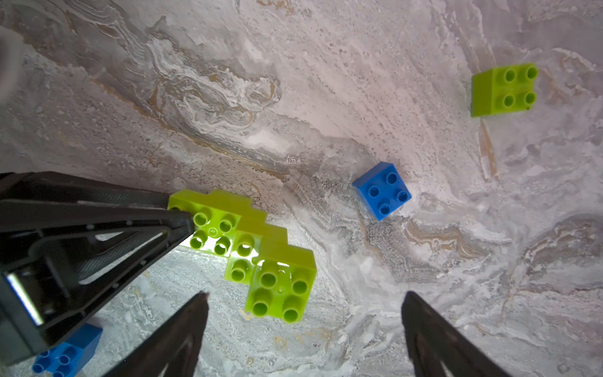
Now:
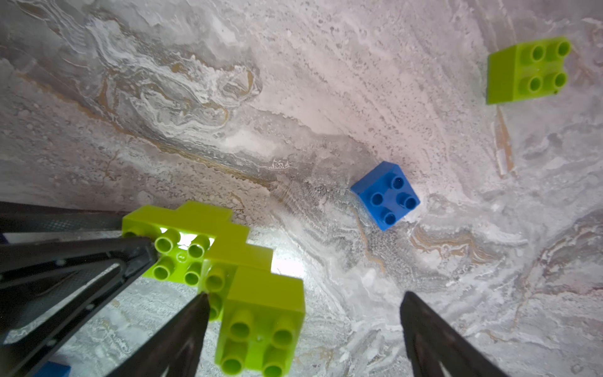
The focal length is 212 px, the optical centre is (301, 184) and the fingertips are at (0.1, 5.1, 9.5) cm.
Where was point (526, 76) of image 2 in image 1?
[501, 94]
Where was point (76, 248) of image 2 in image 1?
[141, 213]
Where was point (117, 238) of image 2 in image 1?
[167, 210]
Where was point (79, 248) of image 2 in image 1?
[142, 213]
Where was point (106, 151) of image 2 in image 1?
[152, 142]
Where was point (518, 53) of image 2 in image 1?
[494, 75]
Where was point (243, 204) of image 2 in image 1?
[260, 192]
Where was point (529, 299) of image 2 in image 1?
[514, 296]
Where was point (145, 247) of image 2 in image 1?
[186, 220]
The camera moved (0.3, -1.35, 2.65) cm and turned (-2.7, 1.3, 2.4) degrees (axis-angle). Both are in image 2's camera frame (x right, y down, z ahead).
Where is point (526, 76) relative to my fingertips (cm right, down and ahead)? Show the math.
Same point in image 1: (501, 94)
Lens distortion: small
Corrected for the turn = (501, 94) rotated by (2.7, -1.3, -2.4) degrees = (492, 76)
Disparity in x = 492 - 526 = -34 px
Pixels from centre = 492 - 301 = 191 px
Depth = (focal length * move right - pixels from centre * move ahead) / disparity = (212 * 0.3 - 191 * 2.65) / (-34) = (63.6 - 506.15) / (-34) = -442.55 / (-34) = 13.0 cm
Right of the camera ~ 13.8 cm
Down from the camera ~ -6.2 cm
Offset = (right, down, depth) - fingertips = (13.8, -6.2, 13.0) - (0.1, 5.1, 9.5) = (13.7, -11.3, 3.5) cm
Between the fingers? no
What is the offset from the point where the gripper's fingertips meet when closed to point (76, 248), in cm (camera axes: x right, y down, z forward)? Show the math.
Same point in image 1: (141, 213)
Lens distortion: small
Corrected for the turn = (141, 213) rotated by (2.7, -1.3, -2.4) degrees = (136, 210)
Disparity in x = 136 - 76 = 60 px
Pixels from centre = 136 - 301 = -165 px
Depth = (focal length * move right - pixels from centre * move ahead) / disparity = (212 * 0.3 - (-165) * 2.65) / 60 = (63.6 - (-437.25)) / 60 = 500.85 / 60 = 8.3 cm
Right of the camera = (x - centre x) * depth / focal length = (76 - 301) * 8.3 / 212 = -8.8 cm
Down from the camera = (y - centre y) * depth / focal length = (248 - 184) * 8.3 / 212 = 2.5 cm
Offset = (right, down, depth) - fingertips = (-8.8, 2.5, 8.3) - (0.1, 5.1, 9.5) = (-8.9, -2.6, -1.2) cm
Between the fingers? no
